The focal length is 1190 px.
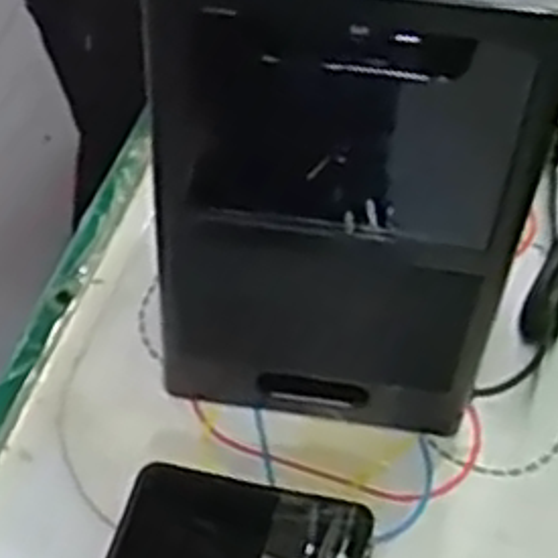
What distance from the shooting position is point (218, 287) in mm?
678

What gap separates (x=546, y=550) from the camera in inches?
28.63

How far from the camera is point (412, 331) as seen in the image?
67.2 cm

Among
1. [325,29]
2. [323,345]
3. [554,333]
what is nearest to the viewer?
[325,29]

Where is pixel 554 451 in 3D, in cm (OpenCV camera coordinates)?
(17.4, 10.8, 76.6)

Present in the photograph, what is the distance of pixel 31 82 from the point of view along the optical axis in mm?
1871

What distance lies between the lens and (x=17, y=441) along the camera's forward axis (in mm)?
760

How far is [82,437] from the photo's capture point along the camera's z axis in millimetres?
760

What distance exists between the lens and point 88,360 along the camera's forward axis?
80.8 cm

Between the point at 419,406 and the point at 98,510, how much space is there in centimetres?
20.8

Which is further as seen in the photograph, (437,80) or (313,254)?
(313,254)

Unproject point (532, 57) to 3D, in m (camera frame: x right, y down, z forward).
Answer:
(0.111, -0.097, 0.520)

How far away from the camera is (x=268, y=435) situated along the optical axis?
30.13 inches

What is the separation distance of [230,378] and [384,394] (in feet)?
0.313

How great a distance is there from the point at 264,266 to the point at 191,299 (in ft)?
0.195

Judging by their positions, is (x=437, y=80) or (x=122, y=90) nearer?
(x=437, y=80)

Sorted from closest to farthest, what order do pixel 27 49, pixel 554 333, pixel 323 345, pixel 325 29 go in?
pixel 325 29, pixel 323 345, pixel 554 333, pixel 27 49

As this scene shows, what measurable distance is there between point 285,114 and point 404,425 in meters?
0.265

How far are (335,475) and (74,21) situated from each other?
16.82 inches

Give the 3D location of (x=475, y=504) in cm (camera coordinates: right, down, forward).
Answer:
(12.1, 13.8, 74.5)

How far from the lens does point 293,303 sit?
674 mm

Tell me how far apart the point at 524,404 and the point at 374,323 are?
0.156 metres
